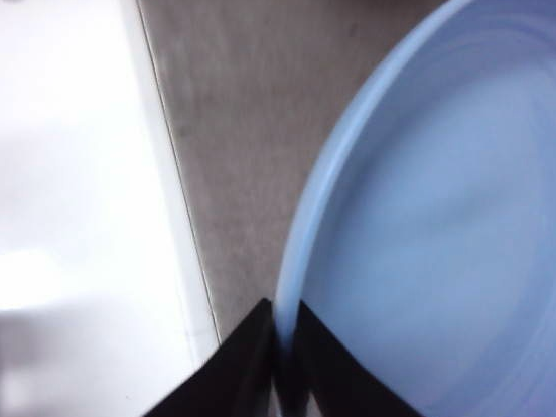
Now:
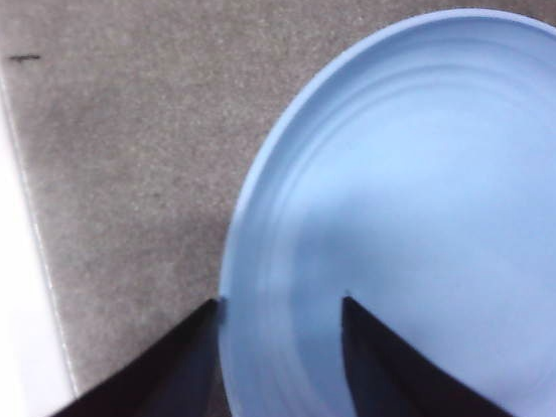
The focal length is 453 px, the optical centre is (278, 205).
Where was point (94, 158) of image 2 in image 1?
[211, 176]
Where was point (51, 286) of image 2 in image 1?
[193, 234]
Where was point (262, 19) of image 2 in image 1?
[286, 111]
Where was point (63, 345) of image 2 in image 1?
[199, 263]
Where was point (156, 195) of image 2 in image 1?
[240, 193]
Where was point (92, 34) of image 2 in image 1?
[208, 122]
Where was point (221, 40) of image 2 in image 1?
[267, 121]
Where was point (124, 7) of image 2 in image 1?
[222, 110]
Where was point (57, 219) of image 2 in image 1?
[195, 203]
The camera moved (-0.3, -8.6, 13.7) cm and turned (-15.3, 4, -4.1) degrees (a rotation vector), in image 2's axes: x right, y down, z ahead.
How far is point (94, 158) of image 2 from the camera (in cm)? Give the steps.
Same point in image 1: (211, 176)
Lens distortion: small
With the camera's turn undone = (211, 176) rotated by (15.3, -4, 4.1) degrees = (180, 42)
Shift in y = 42 - 158 = -116 px
Pixels from centre = 42 - 205 = -163 px
Depth = (focal length × move down - pixels from centre × move ahead) / shift = (453 × (-8.6) - (-163) × 13.7) / (-116) = (-3895.8 - (-2233.1)) / (-116) = -1662.7 / (-116) = 14.3 cm
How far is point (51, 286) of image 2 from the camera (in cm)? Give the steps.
Same point in image 1: (193, 234)
Lens distortion: small
With the camera's turn undone = (193, 234) rotated by (15.3, -4, 4.1) degrees = (160, 104)
Shift in y = 104 - 286 = -182 px
Pixels from centre = 104 - 205 = -101 px
Depth = (focal length × move down - pixels from centre × move ahead) / shift = (453 × (-8.6) - (-101) × 13.7) / (-182) = (-3895.8 - (-1383.7)) / (-182) = -2512.1 / (-182) = 13.8 cm
